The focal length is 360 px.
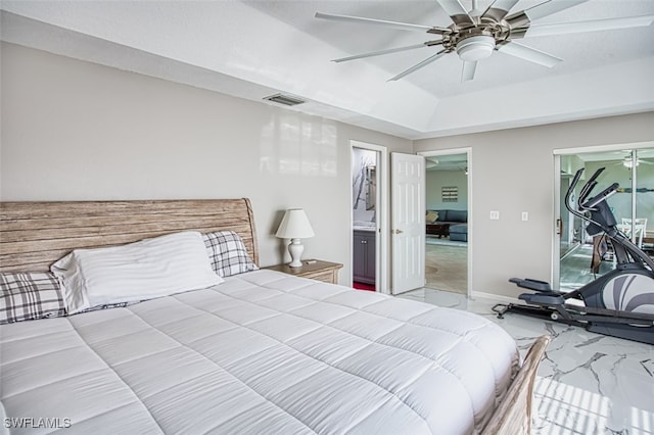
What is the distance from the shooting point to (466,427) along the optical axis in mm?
1130

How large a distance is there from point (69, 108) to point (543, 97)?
14.5 ft

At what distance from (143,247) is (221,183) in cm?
103

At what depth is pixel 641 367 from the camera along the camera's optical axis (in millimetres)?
2855

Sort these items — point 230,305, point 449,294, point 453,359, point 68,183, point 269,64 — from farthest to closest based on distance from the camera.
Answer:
1. point 449,294
2. point 269,64
3. point 68,183
4. point 230,305
5. point 453,359

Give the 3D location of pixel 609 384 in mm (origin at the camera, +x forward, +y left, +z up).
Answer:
(2602, -2067, -1222)

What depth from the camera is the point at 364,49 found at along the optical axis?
312 centimetres

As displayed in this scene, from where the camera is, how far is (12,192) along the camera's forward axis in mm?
2137

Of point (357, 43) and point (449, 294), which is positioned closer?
point (357, 43)

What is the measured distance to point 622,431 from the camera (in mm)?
2092

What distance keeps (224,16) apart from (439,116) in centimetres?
322

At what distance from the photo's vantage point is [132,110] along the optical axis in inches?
104

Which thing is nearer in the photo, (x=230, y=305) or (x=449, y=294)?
(x=230, y=305)

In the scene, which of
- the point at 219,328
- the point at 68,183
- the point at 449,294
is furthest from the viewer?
the point at 449,294

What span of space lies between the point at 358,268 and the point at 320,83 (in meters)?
3.04

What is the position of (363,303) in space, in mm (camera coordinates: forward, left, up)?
(1981, -202, -481)

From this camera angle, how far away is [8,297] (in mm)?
1760

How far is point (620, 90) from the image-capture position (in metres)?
3.51

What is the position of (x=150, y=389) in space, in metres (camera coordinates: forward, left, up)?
(1.12, 0.56, -0.54)

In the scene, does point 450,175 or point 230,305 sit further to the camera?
point 450,175

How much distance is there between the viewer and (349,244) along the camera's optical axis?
14.9 ft

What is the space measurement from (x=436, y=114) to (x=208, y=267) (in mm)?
3665

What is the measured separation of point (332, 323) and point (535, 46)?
298 centimetres
